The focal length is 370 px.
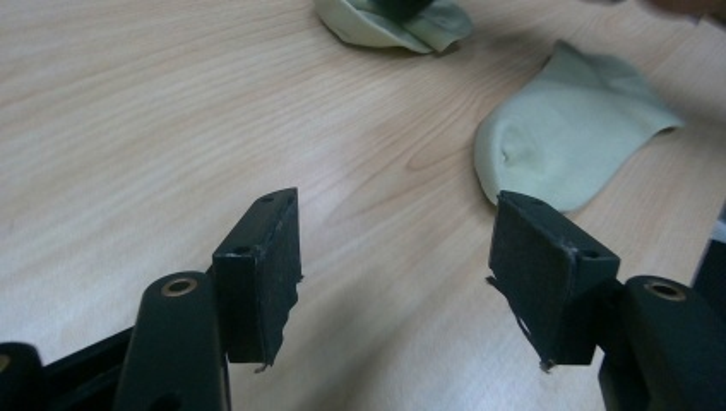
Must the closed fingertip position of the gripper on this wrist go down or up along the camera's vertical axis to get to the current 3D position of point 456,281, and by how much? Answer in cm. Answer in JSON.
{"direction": "down", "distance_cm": 2.2}

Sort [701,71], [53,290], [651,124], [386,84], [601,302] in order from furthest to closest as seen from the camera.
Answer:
[701,71] → [651,124] → [386,84] → [53,290] → [601,302]

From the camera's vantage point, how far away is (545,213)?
0.085 m

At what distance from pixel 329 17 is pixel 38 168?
0.529ft

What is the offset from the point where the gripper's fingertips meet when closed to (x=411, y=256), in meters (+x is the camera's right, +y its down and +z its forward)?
(0.010, 0.013, 0.035)

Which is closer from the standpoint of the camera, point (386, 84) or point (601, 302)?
point (601, 302)

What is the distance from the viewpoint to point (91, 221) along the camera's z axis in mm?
129

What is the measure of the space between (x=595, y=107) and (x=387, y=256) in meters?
0.174

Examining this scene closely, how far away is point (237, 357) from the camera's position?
0.073 metres

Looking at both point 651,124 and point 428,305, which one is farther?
point 651,124

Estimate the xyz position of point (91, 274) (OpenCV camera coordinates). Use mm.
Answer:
(-88, 22, 119)

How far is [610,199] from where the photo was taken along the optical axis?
0.633 feet

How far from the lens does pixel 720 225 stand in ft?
0.655

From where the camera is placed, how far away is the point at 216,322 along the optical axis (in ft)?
0.194

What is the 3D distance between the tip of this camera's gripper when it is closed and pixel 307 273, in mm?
41

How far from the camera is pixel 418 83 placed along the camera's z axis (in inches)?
8.44

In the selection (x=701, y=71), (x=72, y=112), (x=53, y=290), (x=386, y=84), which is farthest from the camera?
(x=701, y=71)

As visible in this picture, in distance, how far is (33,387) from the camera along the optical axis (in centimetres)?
5.1

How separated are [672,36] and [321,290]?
40.6 centimetres

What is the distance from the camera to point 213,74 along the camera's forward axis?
183 millimetres

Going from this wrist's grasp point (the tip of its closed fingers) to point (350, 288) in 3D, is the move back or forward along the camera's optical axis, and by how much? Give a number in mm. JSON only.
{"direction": "forward", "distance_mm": 22}

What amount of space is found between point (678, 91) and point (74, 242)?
0.382 meters

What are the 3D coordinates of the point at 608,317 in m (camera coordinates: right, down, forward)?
(0.045, 0.021, 0.068)

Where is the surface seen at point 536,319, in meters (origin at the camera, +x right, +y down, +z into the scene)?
(0.037, 0.024, 0.079)

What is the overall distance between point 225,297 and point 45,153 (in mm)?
123

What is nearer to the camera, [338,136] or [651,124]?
[338,136]

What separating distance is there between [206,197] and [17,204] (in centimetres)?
6.0
